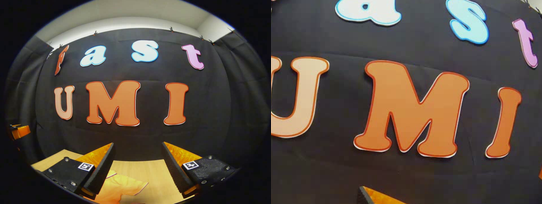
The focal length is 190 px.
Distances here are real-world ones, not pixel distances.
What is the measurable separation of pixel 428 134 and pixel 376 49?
0.378 meters

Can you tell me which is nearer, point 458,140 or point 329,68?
point 329,68

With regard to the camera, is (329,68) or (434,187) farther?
(434,187)

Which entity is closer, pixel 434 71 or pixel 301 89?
pixel 301 89

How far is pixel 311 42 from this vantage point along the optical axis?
593mm

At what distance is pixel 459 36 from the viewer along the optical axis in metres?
0.734

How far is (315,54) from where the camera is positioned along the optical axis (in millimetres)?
595

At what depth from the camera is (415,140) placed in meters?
0.660

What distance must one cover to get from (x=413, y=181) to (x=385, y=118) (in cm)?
29.1

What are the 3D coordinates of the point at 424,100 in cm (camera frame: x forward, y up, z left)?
(66.8, 0.7, -6.6)

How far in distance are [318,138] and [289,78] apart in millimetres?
270

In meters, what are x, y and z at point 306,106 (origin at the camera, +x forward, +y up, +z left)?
(0.577, -0.015, 0.337)

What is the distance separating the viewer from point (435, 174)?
68.9cm

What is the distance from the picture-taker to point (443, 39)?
0.713 meters

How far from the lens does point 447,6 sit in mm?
735

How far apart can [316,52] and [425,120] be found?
471 mm

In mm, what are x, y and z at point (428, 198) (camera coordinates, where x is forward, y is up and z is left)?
(692, -420, -138)

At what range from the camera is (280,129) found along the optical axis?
0.554m

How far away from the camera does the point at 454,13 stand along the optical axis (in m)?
0.740

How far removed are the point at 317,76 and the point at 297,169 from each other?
39.4cm

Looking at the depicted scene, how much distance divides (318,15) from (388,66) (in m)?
0.348
